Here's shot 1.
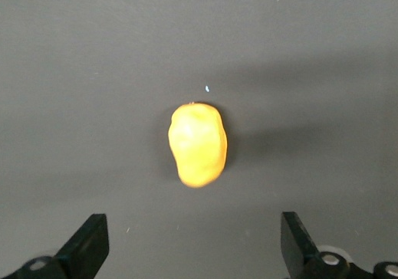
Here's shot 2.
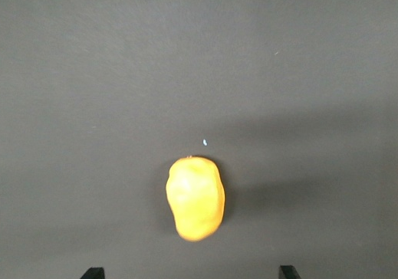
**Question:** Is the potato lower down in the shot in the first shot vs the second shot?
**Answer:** No

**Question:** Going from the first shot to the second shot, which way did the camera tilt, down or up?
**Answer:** Up

